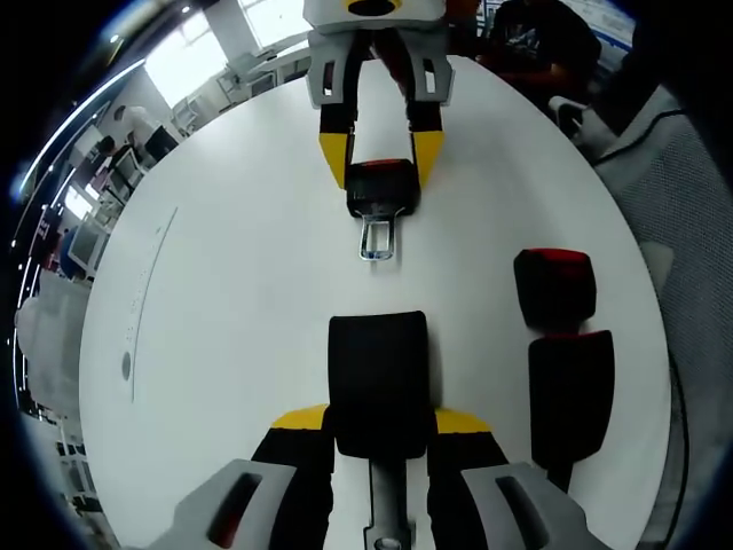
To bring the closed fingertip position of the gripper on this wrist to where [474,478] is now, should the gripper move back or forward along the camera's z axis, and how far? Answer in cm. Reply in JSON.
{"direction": "back", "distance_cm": 6.7}

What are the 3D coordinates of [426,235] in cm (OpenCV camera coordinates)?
(3.5, -4.0, 16.6)

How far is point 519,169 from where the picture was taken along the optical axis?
178 mm

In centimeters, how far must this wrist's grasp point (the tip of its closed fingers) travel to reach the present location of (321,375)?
4.8

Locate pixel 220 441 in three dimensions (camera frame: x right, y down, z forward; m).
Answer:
(-0.123, 0.118, 0.133)

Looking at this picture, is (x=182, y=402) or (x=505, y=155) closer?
(x=182, y=402)

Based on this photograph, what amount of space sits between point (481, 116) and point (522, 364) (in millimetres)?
275

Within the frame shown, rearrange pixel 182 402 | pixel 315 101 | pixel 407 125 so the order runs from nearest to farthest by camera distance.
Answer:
pixel 315 101 → pixel 182 402 → pixel 407 125

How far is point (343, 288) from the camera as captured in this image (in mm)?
162

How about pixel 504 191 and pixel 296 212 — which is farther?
pixel 296 212

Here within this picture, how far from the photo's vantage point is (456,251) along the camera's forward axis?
158mm

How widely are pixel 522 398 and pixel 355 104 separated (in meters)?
0.22

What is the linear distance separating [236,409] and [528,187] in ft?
0.98

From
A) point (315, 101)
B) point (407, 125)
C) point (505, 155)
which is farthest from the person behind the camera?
point (407, 125)

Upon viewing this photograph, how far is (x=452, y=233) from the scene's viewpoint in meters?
0.16

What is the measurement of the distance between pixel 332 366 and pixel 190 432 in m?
0.17

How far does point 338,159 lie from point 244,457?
0.23 meters

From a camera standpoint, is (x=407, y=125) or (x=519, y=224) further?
(x=407, y=125)

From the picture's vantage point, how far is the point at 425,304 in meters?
0.15

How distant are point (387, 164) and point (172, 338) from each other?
255 millimetres

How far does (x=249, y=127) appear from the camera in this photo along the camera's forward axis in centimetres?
31.3

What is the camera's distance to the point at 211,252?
203 mm

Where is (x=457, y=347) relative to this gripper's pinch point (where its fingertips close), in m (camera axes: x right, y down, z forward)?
(0.044, -0.025, 0.020)

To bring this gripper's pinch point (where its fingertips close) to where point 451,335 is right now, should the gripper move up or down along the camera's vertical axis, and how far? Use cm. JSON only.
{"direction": "up", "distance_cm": 3.2}

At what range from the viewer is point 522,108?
0.725ft

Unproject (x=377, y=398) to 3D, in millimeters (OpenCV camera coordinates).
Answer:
(0, 48, 102)

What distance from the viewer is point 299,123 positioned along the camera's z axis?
0.888 feet
